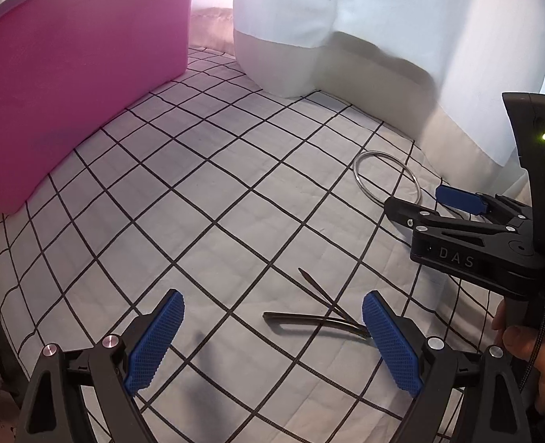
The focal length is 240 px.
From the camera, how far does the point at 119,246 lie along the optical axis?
142 millimetres

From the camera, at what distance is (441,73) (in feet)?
0.575

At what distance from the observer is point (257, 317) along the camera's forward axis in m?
0.131

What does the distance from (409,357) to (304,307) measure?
79mm

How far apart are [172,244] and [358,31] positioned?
0.299 meters

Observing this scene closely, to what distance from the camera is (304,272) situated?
14.8cm

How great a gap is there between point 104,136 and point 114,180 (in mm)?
77

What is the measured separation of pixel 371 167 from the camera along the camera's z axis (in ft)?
0.685

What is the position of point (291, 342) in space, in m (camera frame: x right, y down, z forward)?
(0.011, 0.068, 0.124)

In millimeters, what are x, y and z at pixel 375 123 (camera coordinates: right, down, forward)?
(124, -119, 255)

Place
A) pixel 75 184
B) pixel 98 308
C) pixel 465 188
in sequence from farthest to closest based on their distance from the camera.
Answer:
pixel 465 188 > pixel 75 184 > pixel 98 308

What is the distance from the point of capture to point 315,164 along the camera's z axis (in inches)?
7.91

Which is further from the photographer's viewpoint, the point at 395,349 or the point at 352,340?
the point at 352,340

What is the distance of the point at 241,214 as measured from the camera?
166 millimetres

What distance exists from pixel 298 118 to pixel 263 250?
0.518 feet

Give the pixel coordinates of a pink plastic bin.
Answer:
[68,100]

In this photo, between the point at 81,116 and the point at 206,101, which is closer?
the point at 81,116

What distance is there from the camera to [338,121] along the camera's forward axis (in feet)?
0.803
